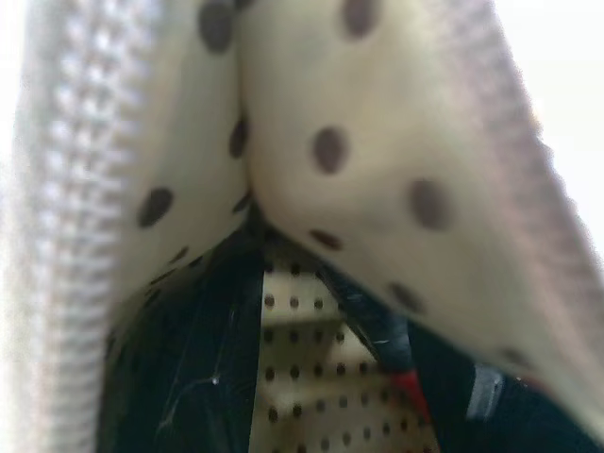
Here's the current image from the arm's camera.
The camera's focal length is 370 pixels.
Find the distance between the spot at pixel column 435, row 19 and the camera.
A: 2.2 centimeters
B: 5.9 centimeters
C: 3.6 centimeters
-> C
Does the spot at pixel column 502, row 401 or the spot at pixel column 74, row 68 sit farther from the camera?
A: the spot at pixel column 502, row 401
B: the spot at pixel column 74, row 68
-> A
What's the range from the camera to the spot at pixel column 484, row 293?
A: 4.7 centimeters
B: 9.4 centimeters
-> A
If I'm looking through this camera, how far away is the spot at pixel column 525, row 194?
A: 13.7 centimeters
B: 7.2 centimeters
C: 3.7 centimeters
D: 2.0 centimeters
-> C
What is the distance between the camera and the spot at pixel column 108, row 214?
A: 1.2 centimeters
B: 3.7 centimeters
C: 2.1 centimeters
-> B
